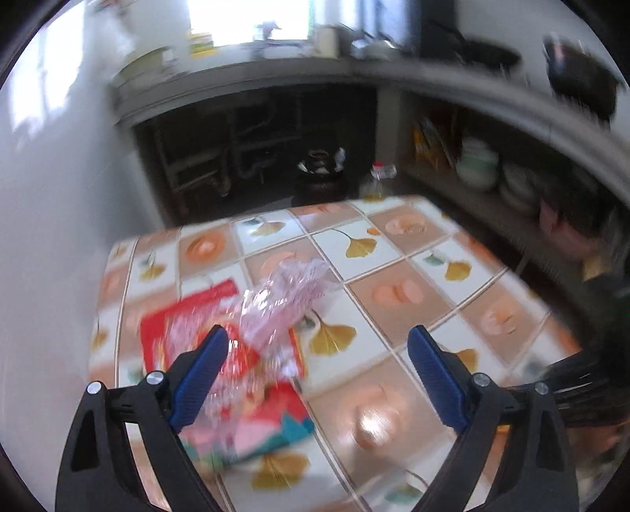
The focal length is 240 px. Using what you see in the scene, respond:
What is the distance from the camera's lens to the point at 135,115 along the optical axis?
53.3 centimetres

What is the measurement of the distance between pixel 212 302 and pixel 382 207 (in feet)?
1.00

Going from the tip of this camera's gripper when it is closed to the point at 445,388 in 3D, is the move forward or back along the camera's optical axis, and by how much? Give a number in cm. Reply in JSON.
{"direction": "back", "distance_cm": 5.9}

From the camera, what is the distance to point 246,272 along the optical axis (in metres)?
0.30

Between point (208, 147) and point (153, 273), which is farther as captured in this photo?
point (208, 147)

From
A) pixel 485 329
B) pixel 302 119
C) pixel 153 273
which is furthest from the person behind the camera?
pixel 302 119

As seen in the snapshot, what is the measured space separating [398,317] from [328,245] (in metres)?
0.14

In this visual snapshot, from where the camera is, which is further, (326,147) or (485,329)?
(326,147)

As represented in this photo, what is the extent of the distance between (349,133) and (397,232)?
1143 mm

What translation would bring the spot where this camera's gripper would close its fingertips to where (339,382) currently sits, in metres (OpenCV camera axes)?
(0.023, 0.071, 0.069)

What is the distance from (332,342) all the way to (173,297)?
0.21 metres

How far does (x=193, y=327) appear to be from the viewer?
0.24m

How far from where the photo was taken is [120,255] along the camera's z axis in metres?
0.34

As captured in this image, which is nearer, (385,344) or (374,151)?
(385,344)

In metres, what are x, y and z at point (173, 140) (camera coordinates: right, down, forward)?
(-0.746, -0.660, 0.994)

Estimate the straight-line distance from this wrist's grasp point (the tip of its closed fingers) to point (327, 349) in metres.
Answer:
0.11

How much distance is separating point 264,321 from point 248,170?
1.17 meters

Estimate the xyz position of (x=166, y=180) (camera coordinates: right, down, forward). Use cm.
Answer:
(-79.8, -46.0, 107.1)

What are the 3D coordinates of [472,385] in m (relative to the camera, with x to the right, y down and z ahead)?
(0.055, 0.042, 0.063)

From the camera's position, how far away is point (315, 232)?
352 millimetres

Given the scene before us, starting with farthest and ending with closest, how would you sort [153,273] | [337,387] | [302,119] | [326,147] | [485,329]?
[326,147]
[302,119]
[153,273]
[485,329]
[337,387]

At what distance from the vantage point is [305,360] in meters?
0.22

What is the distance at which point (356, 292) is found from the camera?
0.27 m

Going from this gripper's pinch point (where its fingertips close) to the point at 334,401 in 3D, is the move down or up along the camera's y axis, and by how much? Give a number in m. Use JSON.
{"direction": "down", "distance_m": 0.084}

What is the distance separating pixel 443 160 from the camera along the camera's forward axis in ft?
2.59

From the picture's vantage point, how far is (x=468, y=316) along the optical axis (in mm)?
238

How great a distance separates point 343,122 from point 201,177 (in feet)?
2.86
